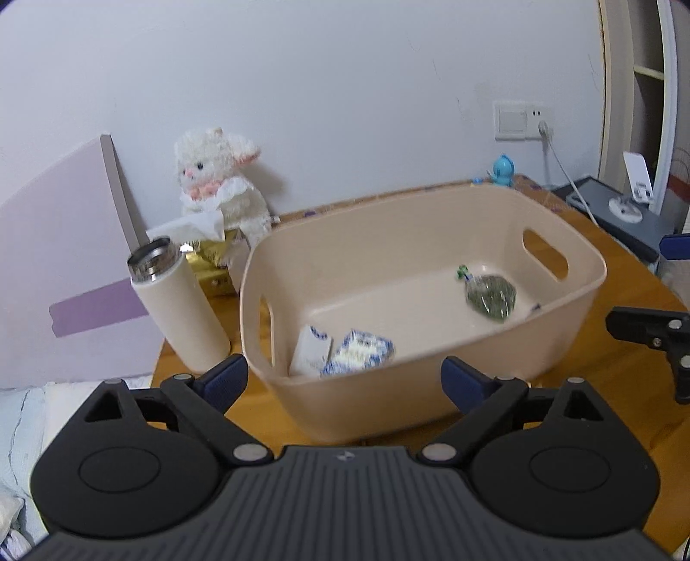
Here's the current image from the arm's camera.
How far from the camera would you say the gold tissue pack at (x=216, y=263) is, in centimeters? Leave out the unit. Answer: 42.9
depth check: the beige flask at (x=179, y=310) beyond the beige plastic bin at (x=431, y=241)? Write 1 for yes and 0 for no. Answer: 0
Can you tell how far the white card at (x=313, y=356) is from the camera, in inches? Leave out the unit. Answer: 12.4
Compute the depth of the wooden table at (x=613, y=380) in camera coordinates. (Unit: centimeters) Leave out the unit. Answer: 23.3
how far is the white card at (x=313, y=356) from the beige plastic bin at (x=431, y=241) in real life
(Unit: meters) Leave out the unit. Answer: 0.193
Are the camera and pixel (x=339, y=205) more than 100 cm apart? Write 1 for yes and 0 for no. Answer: 0
